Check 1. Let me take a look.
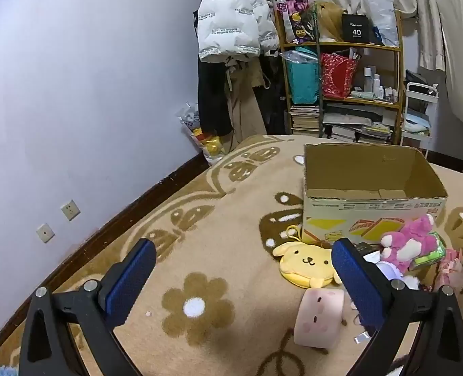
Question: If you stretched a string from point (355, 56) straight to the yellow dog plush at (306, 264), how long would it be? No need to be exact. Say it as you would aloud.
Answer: One hundred ten centimetres.

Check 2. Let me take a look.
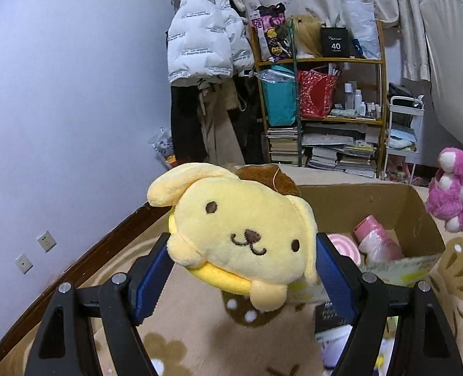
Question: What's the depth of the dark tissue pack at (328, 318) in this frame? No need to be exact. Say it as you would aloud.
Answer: Twenty centimetres.

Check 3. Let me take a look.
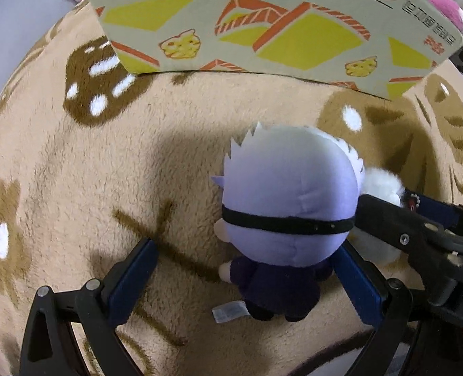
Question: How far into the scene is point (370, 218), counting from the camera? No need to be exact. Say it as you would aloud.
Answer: Nine centimetres.

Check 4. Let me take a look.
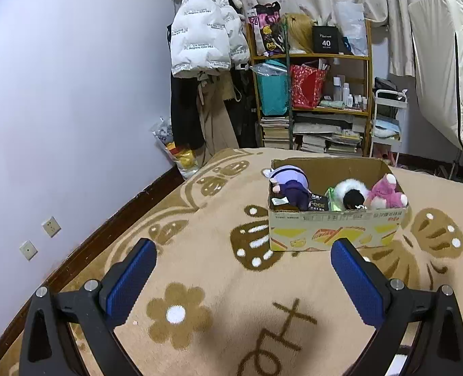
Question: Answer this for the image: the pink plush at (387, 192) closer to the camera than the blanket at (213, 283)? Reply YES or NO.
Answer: YES.

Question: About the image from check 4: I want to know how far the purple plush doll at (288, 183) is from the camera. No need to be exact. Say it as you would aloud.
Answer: Thirty-one centimetres.

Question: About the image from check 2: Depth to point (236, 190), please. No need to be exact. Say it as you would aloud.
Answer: Eleven centimetres.

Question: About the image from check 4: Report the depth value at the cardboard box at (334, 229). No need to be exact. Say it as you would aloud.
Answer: Thirty centimetres.

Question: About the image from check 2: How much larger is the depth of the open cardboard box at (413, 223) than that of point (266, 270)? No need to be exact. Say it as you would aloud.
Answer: Fourteen centimetres.

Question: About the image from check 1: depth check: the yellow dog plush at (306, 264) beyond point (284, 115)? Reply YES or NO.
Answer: NO.

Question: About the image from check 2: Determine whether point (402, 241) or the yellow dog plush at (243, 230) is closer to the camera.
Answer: The yellow dog plush at (243, 230).

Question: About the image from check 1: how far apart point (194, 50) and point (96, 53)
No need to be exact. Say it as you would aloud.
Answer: Sixty-six centimetres.

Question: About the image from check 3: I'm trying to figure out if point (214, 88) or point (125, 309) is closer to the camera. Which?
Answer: Point (125, 309).

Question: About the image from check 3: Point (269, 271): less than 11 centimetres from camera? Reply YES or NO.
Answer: YES.

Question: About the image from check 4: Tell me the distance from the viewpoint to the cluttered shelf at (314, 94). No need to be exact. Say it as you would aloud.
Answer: One hundred two centimetres.

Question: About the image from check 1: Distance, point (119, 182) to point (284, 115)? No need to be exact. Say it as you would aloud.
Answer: One hundred seven centimetres.

